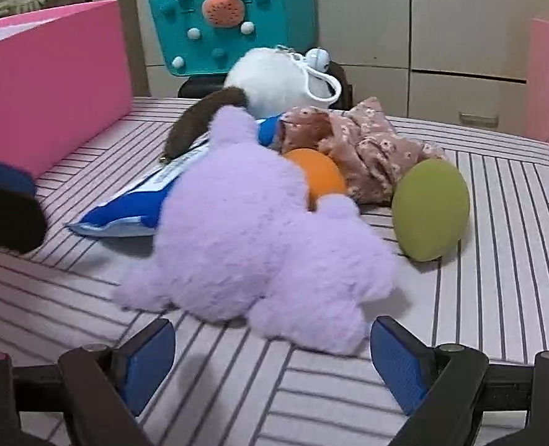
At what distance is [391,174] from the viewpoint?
235mm

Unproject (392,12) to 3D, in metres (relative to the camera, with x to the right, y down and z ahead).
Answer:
(0.267, -0.475, 0.943)

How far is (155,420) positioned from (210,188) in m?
0.090

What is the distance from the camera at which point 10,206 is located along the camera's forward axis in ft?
0.390

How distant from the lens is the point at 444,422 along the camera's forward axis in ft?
0.212

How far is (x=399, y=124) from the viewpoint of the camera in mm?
359

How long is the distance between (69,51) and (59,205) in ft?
0.430

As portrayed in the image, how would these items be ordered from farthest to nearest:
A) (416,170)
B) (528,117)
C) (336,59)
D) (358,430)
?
(336,59) > (528,117) > (416,170) > (358,430)

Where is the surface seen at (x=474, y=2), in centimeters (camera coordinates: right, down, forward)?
(44.4, -48.8, 87.1)

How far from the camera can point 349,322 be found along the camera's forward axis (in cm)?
16.4

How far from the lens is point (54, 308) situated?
0.198 metres

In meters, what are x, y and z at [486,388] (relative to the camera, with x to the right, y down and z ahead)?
(0.043, 0.033, 0.082)

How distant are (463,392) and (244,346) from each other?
11.4 centimetres

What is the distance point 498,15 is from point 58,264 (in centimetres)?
101.2

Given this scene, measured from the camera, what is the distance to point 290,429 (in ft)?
0.475

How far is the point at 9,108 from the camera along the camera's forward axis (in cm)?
27.3

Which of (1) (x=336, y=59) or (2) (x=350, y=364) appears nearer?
(2) (x=350, y=364)

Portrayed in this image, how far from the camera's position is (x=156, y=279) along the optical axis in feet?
0.629

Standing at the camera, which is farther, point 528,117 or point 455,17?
point 455,17

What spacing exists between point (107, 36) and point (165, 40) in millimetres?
627

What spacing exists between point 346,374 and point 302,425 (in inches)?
1.09

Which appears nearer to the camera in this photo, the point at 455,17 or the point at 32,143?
the point at 32,143

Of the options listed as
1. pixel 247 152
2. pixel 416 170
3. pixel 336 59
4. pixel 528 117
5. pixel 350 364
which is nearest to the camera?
pixel 350 364
